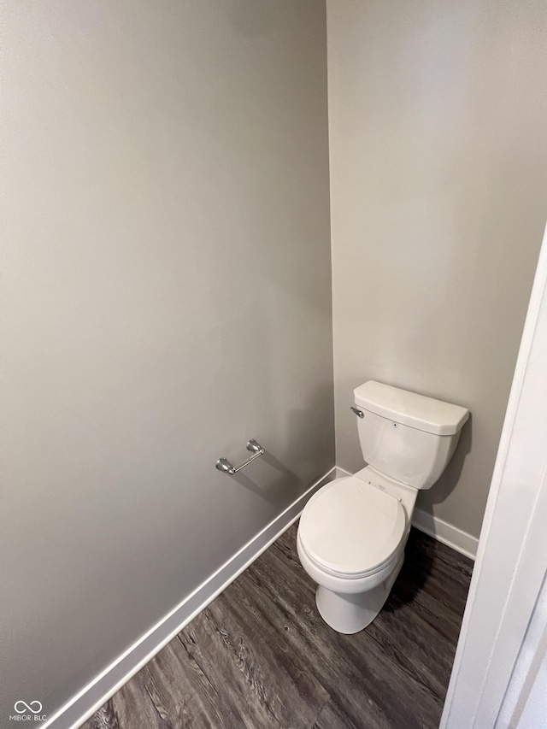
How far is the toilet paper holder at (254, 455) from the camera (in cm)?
136.4
